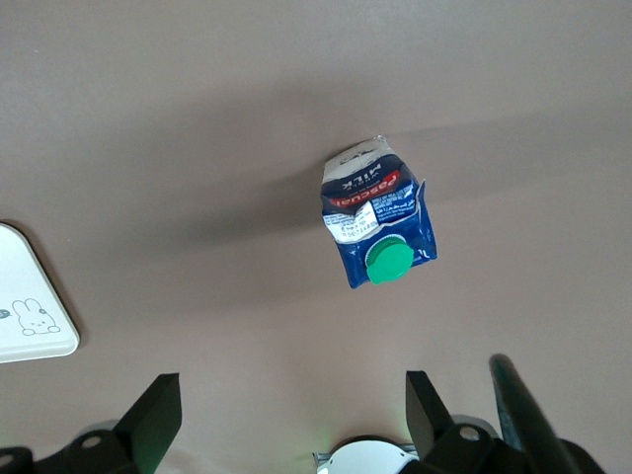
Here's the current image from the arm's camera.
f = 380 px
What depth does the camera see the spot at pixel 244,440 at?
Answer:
668 mm
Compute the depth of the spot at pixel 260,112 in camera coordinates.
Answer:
414 mm
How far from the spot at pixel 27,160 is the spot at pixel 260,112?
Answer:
286 mm
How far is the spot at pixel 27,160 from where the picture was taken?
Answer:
447 mm
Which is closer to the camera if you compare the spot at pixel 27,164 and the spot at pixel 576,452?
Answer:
the spot at pixel 576,452
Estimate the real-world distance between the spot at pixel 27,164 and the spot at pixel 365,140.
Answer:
399 mm
